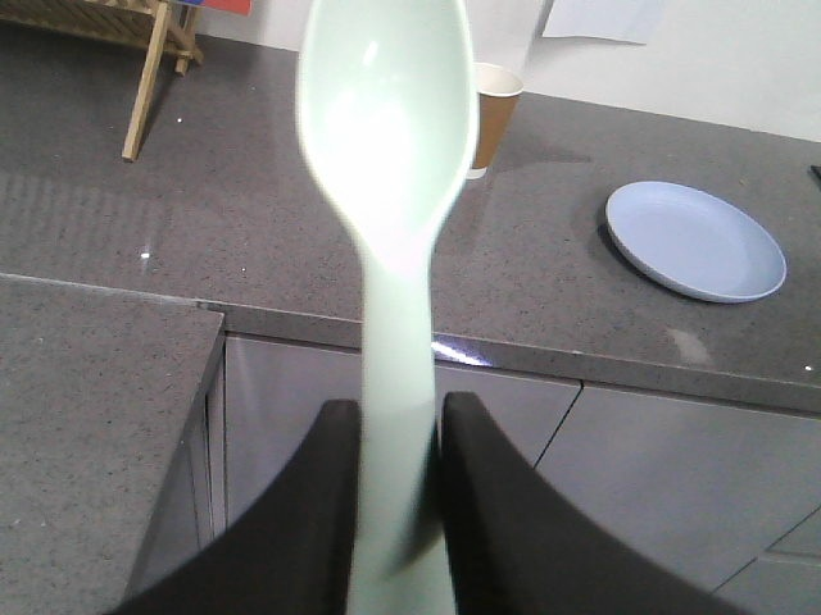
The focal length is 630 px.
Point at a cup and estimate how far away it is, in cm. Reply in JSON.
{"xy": [500, 89], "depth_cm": 82.6}
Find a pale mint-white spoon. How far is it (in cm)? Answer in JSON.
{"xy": [386, 95], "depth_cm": 14.4}
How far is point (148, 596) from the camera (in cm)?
6.2
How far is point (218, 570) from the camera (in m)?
0.065
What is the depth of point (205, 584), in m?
0.062
